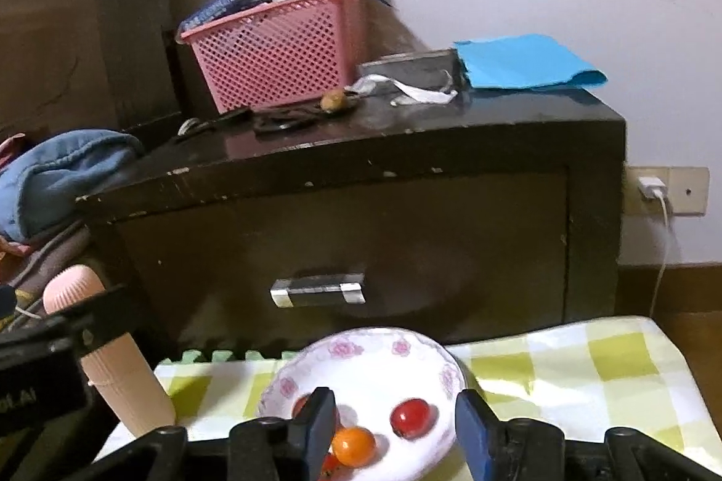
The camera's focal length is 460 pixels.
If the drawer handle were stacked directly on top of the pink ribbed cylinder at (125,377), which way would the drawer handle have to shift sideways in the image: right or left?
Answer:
left
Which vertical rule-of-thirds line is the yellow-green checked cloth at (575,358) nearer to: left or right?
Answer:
right
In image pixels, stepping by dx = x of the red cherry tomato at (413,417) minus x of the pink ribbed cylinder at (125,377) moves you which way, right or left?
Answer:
right
